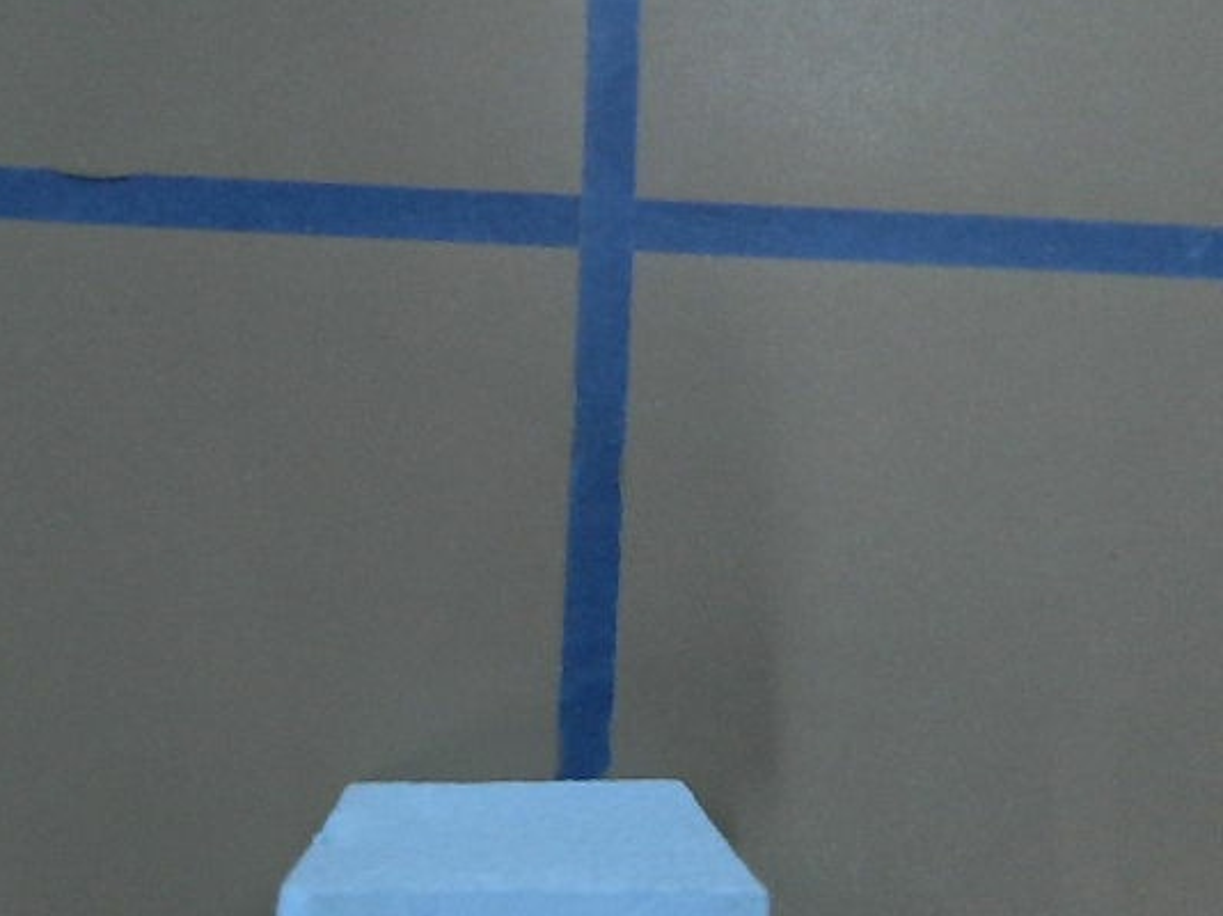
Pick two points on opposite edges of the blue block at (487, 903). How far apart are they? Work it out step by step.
True size ≈ 5.8 cm
Opposite edges: (280, 903), (766, 903)
Apparent size = 766 − 280 = 486 px
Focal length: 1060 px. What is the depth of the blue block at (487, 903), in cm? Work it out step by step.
Depth = focal length × true size / apparent size = 1060 × 5.8 / 486 = 12.7 cm
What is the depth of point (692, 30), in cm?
20.0
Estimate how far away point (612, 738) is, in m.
0.19
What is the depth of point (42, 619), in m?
0.19
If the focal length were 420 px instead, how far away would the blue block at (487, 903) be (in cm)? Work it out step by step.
Depth = focal length × true size / apparent size = 420 × 5.8 / 486 = 5.0 cm
